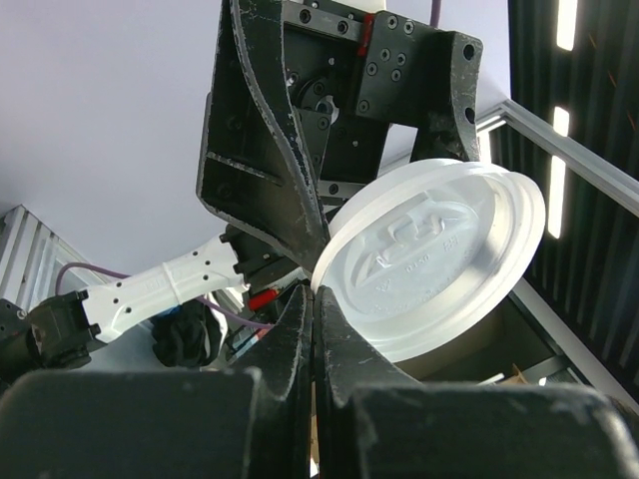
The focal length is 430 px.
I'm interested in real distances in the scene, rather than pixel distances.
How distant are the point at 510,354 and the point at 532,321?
0.408 meters

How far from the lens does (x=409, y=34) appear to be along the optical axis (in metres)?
0.219

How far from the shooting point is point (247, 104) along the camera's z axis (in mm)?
187

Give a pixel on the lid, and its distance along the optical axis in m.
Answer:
(433, 254), 0.179 m

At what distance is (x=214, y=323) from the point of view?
3.475 feet

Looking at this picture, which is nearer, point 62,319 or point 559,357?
point 62,319

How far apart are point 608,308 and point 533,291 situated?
72.3 cm

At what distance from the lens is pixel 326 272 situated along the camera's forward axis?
0.154 m

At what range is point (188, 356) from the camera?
0.960 meters

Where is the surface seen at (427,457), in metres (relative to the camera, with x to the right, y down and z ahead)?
(0.007, 0.015, 0.029)

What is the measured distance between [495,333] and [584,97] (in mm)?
2177

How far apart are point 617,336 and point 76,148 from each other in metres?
4.284

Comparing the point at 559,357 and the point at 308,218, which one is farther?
the point at 559,357

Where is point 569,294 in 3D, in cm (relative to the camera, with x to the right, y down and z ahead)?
(231.3, 51.3, 399.7)

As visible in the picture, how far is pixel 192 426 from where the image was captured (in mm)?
30

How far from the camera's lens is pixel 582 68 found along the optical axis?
3045 millimetres

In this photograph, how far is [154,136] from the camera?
742 mm
